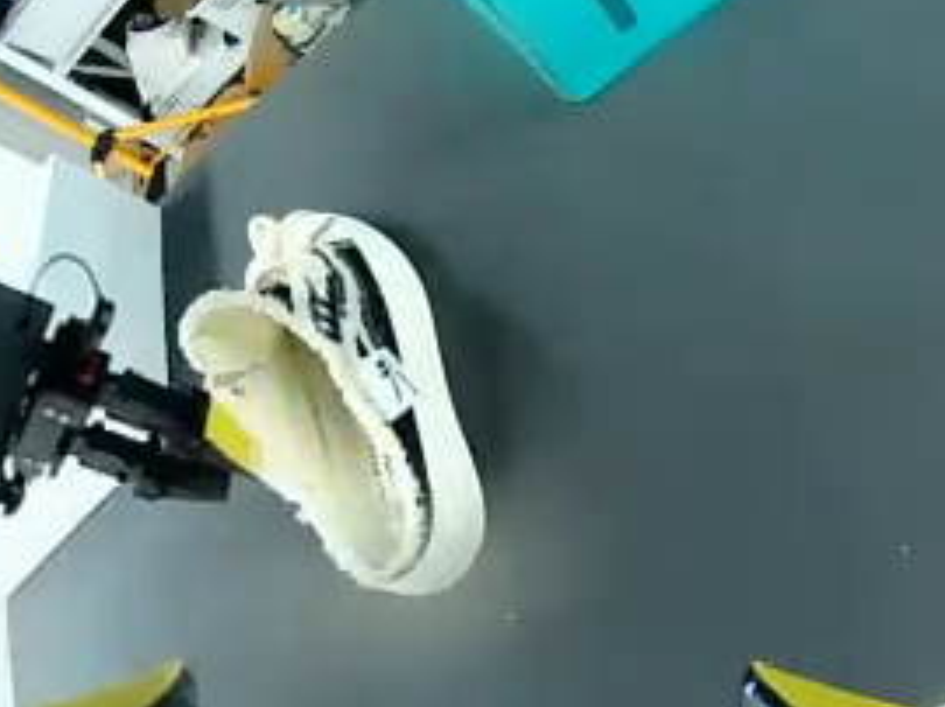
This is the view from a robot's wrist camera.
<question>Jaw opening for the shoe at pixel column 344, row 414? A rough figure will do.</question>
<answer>About 12cm</answer>
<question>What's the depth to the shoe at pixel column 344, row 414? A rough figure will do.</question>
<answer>About 37cm</answer>
